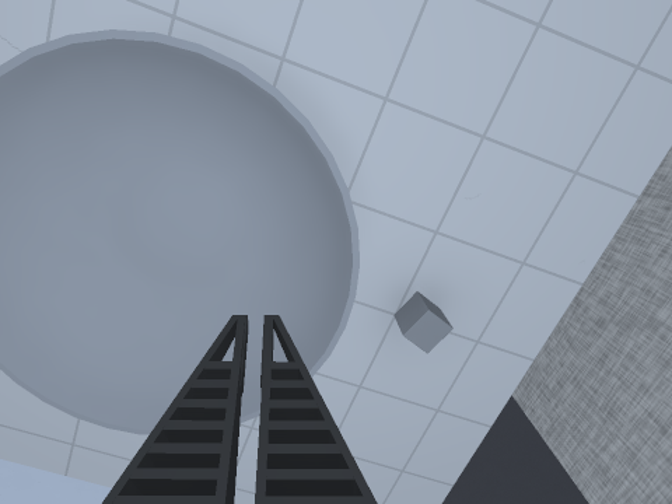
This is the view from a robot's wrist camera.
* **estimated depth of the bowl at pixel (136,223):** 23 cm
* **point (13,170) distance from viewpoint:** 19 cm
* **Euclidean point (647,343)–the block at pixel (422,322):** 43 cm
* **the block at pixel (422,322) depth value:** 25 cm
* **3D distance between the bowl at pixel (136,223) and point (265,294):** 8 cm
